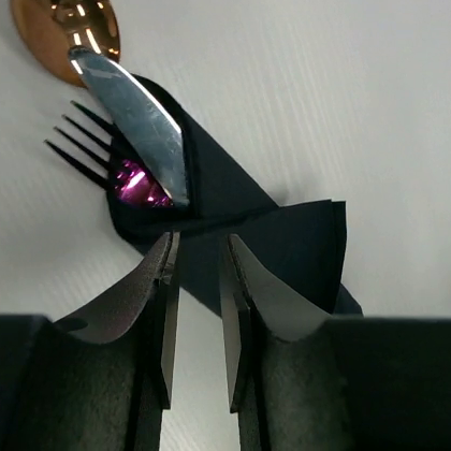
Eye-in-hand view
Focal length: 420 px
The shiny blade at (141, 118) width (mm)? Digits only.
21
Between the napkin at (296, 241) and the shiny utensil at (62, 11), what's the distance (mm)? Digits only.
160
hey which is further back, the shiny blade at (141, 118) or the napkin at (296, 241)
napkin
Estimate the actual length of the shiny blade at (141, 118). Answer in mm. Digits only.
71
